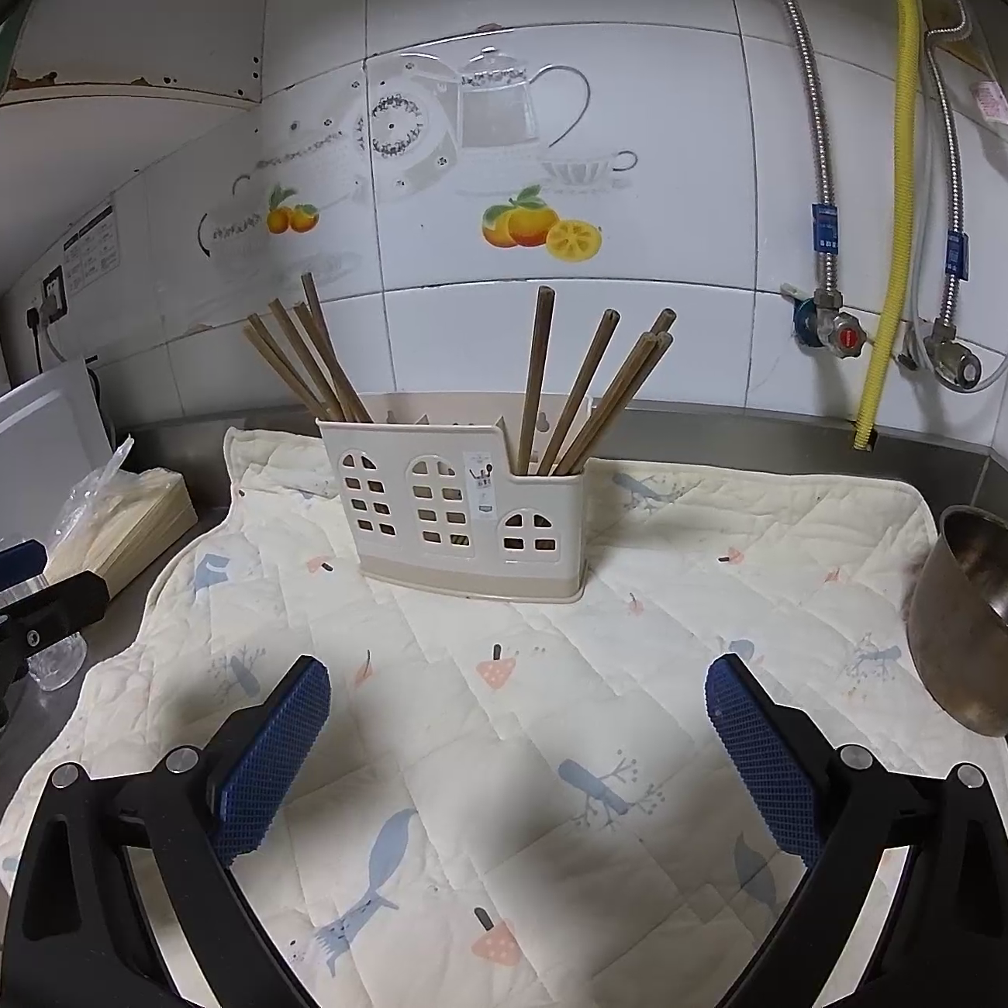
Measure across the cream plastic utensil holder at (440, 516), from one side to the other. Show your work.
Actual size ≈ 15.5 cm
Edge pixels: (451, 394), (451, 593)
Apparent size = 593 − 394 = 199 px
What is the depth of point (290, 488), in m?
0.47
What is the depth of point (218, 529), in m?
0.46
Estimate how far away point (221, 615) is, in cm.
35.7
